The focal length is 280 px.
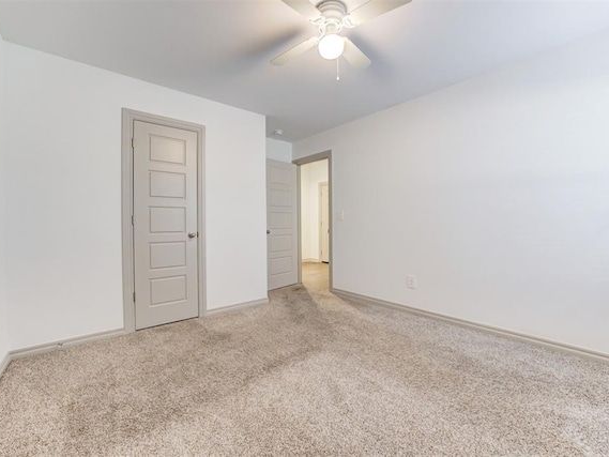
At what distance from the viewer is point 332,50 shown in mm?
1697

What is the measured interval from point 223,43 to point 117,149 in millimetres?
1311

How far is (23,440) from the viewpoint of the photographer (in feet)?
4.12

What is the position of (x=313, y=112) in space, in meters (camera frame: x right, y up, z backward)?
(0.10, 1.40, -3.45)

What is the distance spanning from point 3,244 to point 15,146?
73 centimetres

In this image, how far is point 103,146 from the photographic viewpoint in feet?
7.82

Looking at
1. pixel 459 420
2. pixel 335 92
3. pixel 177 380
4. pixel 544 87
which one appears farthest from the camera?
pixel 335 92

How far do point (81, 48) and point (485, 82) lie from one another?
3385 mm

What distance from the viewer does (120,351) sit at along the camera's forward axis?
2159 millimetres

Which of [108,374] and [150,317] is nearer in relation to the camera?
[108,374]

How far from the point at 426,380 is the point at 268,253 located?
287 centimetres

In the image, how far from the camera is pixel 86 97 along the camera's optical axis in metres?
2.30

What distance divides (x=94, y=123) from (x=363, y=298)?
11.1 ft

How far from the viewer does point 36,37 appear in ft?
6.39

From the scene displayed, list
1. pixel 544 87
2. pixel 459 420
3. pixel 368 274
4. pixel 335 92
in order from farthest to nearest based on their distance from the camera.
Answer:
1. pixel 368 274
2. pixel 335 92
3. pixel 544 87
4. pixel 459 420

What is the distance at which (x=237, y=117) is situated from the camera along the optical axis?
3.30 metres

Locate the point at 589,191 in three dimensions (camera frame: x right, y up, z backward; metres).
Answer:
(2.08, 0.27, -2.17)

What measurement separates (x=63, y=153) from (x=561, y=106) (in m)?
3.93

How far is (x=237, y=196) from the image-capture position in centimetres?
331

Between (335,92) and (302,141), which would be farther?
(302,141)

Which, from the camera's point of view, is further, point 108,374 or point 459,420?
point 108,374

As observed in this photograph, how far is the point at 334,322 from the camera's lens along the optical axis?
290 centimetres

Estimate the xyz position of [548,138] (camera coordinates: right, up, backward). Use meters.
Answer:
(1.93, 0.71, -2.34)
